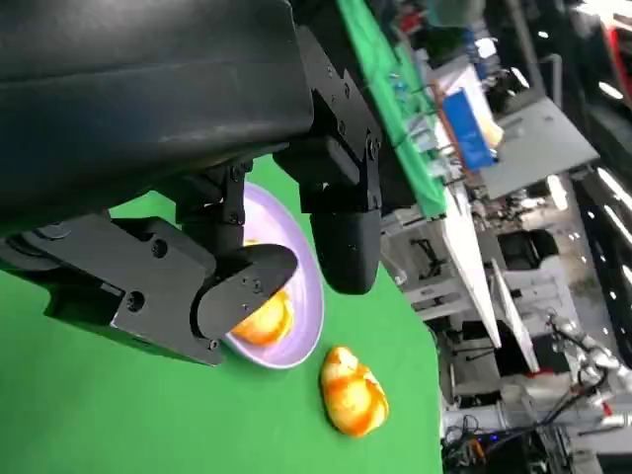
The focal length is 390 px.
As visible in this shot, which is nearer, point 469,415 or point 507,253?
point 469,415

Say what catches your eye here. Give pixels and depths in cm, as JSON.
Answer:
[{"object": "plate", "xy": [301, 307], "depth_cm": 45.0}]

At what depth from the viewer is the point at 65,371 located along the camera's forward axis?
0.755 ft

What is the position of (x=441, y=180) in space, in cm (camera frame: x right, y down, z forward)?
(36.6, -17.8, 118.0)

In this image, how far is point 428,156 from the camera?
1143 mm

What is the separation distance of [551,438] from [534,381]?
1.034ft

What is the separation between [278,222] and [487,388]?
2733 millimetres

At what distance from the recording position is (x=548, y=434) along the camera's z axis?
2.20 metres

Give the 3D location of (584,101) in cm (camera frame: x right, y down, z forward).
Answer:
(354.4, -186.0, 518.5)

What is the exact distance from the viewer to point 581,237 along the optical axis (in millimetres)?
4773

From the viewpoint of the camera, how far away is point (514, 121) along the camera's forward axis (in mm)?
1541

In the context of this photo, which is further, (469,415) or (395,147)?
(469,415)

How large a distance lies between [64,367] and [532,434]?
264.8 cm

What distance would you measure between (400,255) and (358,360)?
7.853ft

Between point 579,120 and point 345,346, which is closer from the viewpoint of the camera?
point 345,346

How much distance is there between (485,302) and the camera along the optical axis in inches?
57.95

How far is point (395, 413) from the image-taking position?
587 mm

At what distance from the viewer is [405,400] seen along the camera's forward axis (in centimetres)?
63.4
